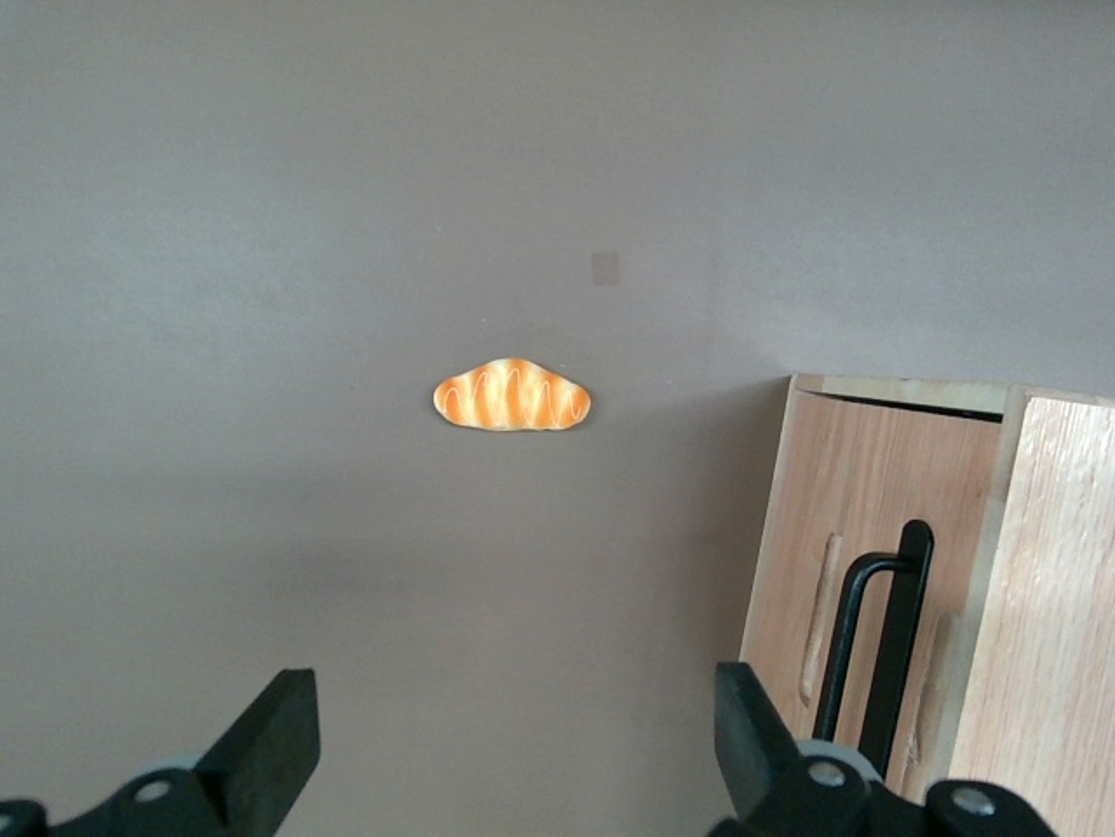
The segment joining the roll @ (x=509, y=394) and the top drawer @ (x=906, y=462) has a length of 313 mm.
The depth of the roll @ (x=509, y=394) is 576 mm.
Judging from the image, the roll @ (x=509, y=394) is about 134 mm long.
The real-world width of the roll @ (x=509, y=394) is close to 63 mm.
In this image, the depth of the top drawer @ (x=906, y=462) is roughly 379 mm.
